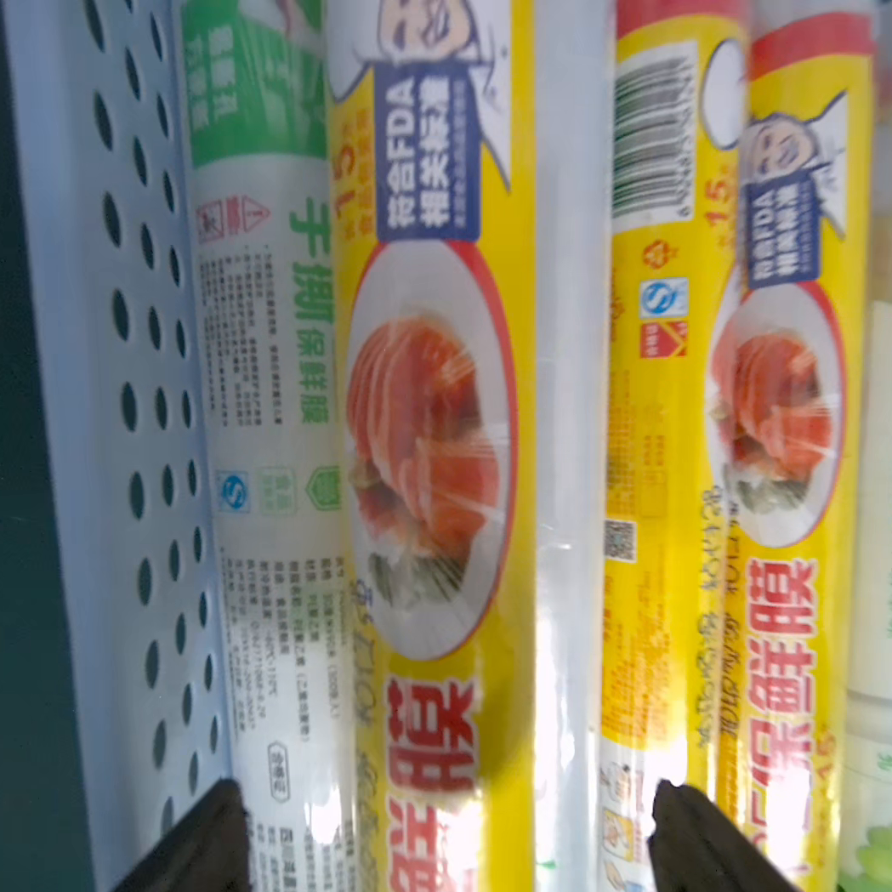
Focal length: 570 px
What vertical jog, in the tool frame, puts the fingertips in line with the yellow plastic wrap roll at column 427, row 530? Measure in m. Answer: 0.037 meters up.
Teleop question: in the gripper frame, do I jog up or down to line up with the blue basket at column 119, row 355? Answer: Up.
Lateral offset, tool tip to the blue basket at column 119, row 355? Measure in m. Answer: 0.057 meters to the left.
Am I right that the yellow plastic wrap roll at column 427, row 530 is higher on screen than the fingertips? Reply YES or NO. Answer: YES.
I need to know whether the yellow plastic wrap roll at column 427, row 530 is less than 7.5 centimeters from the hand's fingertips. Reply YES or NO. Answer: YES.
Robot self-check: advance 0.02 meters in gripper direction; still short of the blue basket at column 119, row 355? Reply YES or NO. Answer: YES.
